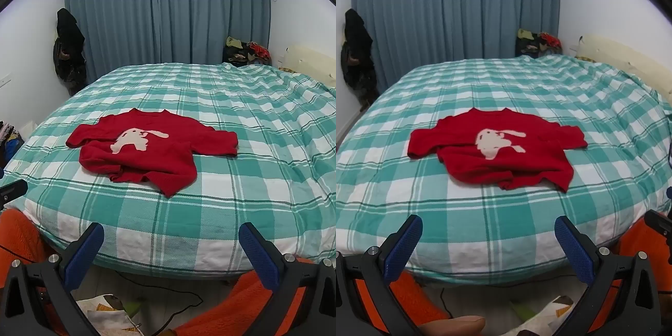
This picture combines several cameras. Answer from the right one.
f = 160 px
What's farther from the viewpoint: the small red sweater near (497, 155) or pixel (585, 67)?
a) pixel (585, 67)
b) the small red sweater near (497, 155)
a
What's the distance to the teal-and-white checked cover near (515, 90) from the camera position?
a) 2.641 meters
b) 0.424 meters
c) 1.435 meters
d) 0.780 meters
d
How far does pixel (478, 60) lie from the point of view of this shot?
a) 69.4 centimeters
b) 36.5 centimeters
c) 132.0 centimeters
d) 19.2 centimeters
c
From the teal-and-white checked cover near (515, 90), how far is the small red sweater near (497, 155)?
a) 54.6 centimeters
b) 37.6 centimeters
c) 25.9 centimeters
a
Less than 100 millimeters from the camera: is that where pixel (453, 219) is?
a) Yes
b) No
b
